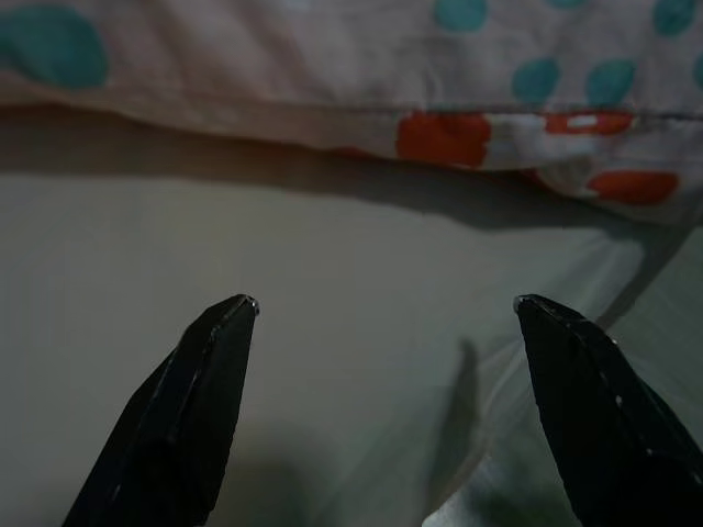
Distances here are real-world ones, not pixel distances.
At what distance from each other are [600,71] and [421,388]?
11.1 centimetres

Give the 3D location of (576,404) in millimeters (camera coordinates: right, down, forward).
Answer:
(40, 25, 81)

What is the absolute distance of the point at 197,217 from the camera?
0.562ft

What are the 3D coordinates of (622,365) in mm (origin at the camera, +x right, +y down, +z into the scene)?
(45, 17, 76)

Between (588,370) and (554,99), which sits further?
(554,99)

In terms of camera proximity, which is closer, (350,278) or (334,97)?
(334,97)

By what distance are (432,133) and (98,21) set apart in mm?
102

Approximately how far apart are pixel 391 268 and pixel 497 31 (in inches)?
3.22

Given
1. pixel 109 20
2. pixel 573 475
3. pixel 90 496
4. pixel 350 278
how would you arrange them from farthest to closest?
1. pixel 350 278
2. pixel 109 20
3. pixel 573 475
4. pixel 90 496

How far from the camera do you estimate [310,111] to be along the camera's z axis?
0.14 metres

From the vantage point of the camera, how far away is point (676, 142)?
147mm

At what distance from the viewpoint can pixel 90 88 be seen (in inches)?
5.54

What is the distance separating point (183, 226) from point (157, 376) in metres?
0.10

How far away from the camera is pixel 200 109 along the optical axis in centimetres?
14.6

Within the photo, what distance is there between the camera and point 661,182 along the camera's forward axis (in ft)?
0.51

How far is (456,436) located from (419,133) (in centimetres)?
10.1

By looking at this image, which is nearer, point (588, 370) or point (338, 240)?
point (588, 370)

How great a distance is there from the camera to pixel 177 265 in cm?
16.2

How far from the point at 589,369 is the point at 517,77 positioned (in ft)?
0.30

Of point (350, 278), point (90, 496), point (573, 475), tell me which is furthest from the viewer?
point (350, 278)

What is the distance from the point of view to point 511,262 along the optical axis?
0.17 meters

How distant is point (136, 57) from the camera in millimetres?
133

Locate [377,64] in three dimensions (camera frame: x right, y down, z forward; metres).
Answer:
(0.007, -0.059, 0.132)
